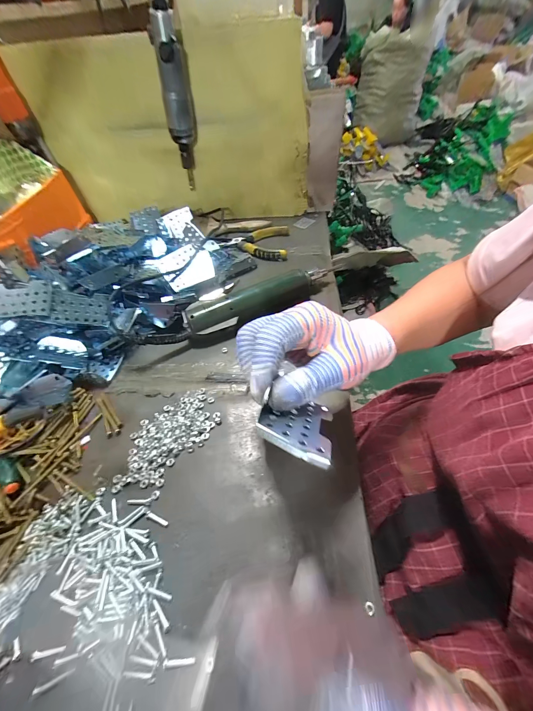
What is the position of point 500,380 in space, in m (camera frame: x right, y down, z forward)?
(0.172, 0.018, 0.208)

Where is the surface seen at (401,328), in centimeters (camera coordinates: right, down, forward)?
(12.5, -2.5, 26.3)

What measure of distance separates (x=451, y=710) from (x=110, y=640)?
219mm

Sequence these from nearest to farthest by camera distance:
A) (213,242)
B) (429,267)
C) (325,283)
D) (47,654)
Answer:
(47,654)
(325,283)
(213,242)
(429,267)

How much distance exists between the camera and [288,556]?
0.233 metres

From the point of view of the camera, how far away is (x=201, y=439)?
0.301 m

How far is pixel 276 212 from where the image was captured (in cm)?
62.3

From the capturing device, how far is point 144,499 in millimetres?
269

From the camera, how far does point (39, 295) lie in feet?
1.128

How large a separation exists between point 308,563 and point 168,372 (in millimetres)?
272

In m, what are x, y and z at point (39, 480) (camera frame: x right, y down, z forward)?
(-0.228, 0.125, 0.282)

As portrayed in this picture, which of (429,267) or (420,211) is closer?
(429,267)

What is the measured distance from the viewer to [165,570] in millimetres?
234

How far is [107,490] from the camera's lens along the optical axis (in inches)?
10.85

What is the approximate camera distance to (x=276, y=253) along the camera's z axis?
0.492 metres

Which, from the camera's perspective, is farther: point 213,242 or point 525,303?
point 213,242

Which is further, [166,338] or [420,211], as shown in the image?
[420,211]

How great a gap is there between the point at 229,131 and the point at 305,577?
1.952ft

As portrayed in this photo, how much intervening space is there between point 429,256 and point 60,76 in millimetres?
1839

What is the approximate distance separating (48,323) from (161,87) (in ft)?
1.235

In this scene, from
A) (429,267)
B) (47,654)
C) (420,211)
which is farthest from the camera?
(420,211)

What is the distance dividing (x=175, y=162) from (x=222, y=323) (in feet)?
1.198

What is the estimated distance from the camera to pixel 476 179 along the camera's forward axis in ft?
6.859
